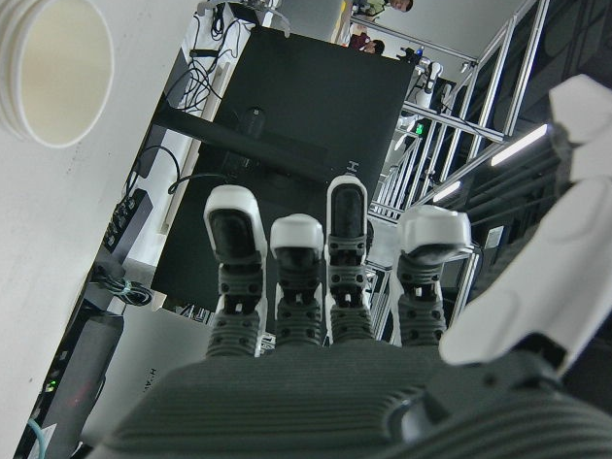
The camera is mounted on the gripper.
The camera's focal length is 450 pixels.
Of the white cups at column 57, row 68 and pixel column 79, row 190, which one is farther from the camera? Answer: Pixel column 79, row 190.
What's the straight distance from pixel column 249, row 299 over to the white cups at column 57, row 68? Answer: Approximately 0.188 m.
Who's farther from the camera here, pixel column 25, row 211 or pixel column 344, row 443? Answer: Pixel column 25, row 211.
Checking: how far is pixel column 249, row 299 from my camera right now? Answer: Approximately 0.179 m.
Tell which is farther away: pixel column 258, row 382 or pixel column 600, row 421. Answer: Pixel column 258, row 382.
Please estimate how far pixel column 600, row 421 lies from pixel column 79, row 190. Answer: Approximately 0.538 m.
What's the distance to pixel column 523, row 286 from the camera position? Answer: Approximately 0.089 m.
